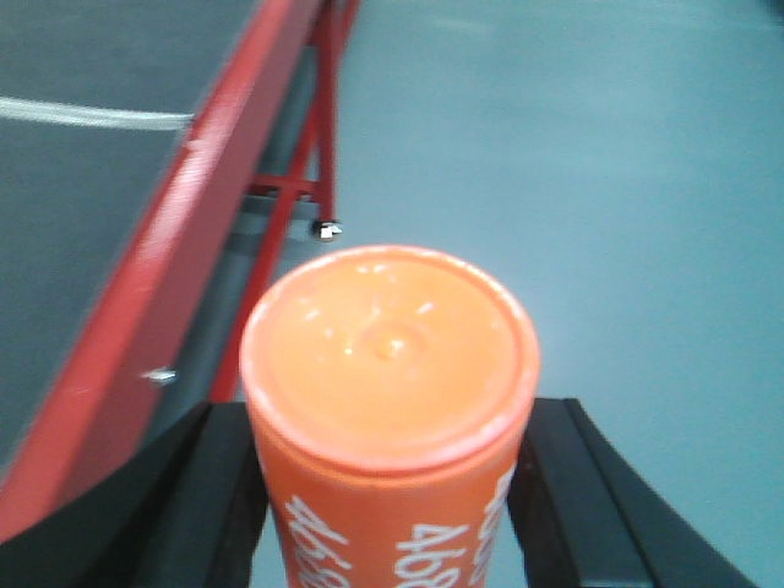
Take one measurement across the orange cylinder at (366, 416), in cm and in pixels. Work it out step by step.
Physical span ~ 4.4 cm
Endpoints: (249, 416), (529, 416)
Span in pixels = 529 - 249 = 280 px
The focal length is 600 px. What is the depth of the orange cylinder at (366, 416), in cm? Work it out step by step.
Depth = focal length * physical span / span in pixels = 600 * 4.4 / 280 = 9.4 cm
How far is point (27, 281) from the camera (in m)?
0.497
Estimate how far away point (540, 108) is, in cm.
196.8
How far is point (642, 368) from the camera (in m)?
1.377
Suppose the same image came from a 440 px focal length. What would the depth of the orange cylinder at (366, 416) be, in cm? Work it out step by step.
Depth = focal length * physical span / span in pixels = 440 * 4.4 / 280 = 6.9 cm
